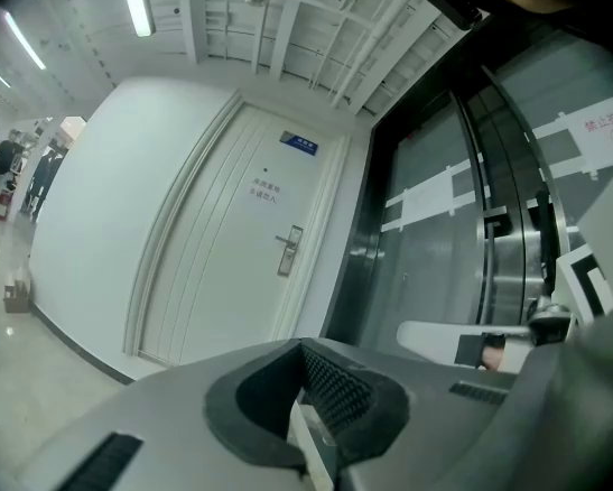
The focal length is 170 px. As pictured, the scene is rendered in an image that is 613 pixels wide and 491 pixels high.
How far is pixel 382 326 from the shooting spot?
765 mm

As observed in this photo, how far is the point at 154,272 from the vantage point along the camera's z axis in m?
0.813

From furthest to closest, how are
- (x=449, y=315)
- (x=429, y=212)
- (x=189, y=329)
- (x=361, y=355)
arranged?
(x=189, y=329) → (x=429, y=212) → (x=449, y=315) → (x=361, y=355)

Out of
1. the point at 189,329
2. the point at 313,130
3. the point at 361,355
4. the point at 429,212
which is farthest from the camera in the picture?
the point at 313,130

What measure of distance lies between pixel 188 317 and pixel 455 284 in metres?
1.348

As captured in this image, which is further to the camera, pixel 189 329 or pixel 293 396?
pixel 189 329

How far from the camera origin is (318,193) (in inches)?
46.84

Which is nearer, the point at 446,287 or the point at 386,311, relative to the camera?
the point at 446,287

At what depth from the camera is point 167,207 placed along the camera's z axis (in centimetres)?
86.7

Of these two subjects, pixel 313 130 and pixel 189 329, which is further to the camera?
pixel 313 130

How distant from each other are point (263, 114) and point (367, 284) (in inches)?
59.46

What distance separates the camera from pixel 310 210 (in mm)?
1171

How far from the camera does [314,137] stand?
1.270 meters

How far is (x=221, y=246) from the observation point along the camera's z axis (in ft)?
3.193

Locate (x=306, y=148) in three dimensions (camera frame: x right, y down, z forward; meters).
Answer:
(0.003, -0.760, 1.234)

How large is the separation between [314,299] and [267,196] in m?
0.750

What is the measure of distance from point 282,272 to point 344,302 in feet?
1.429

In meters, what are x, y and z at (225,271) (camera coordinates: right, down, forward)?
(-0.492, 0.157, 0.958)

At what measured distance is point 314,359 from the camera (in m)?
0.085

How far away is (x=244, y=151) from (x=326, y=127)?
2.372 ft

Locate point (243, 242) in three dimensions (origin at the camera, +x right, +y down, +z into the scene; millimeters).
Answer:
(-391, -20, 1015)

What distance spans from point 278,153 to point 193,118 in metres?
0.731

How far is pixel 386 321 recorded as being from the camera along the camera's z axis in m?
0.760
